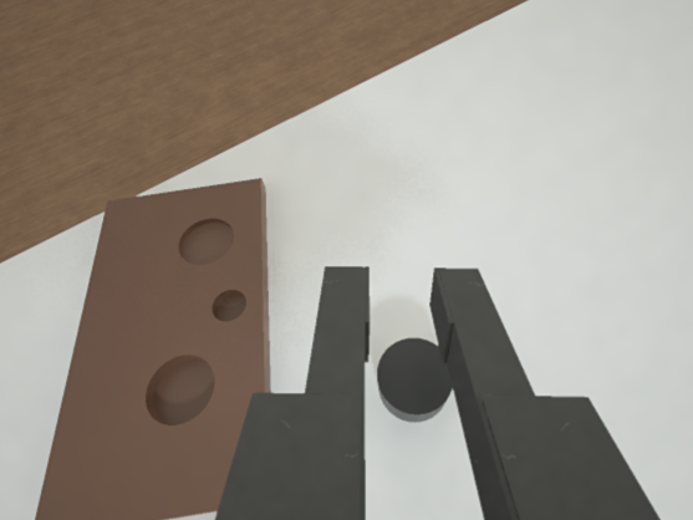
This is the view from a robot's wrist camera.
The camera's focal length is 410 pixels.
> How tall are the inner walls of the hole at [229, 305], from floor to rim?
7 millimetres
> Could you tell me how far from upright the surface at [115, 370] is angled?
90°
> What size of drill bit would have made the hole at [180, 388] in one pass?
32 millimetres
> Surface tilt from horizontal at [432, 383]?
0°
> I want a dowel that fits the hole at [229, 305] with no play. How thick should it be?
18 millimetres
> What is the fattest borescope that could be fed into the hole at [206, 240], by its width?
32 millimetres
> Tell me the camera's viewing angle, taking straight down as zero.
31°
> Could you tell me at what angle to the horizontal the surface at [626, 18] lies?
0°
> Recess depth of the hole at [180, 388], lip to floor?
8 millimetres
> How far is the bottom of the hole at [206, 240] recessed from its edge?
4 millimetres
